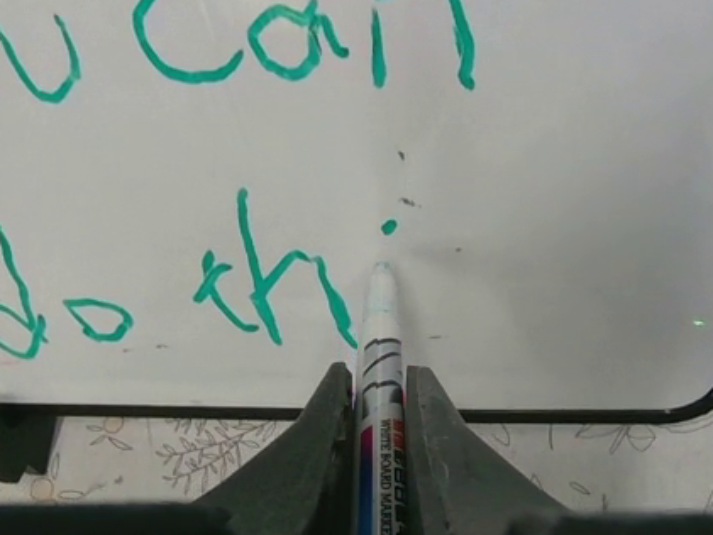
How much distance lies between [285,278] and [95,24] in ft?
0.28

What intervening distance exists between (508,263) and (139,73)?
0.11 m

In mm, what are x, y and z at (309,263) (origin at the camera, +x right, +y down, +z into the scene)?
(-14, -1, 216)

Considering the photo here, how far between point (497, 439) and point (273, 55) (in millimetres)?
149

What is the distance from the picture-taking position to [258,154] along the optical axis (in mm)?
201

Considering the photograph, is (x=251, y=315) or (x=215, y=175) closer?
(x=215, y=175)

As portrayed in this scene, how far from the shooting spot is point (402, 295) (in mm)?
216

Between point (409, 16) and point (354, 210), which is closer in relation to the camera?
point (409, 16)

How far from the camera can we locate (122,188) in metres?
0.21

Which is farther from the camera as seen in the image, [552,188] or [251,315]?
[251,315]

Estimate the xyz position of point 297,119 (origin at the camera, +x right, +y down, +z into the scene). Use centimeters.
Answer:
(-1.5, -3.8, 19.3)

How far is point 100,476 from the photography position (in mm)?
282

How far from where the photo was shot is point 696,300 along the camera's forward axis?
0.20m

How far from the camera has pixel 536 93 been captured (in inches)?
6.98

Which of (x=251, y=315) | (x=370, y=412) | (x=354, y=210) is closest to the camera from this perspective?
(x=370, y=412)

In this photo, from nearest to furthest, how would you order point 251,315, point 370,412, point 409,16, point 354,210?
point 370,412 → point 409,16 → point 354,210 → point 251,315

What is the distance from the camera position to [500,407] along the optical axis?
0.23 metres

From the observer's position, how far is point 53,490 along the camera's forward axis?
0.933 feet

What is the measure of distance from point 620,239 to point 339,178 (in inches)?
3.04

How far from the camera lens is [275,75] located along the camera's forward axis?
0.19m

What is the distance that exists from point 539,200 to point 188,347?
124mm

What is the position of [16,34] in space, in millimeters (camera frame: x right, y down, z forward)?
(-89, -61, 197)

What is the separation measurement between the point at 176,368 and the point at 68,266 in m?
0.05
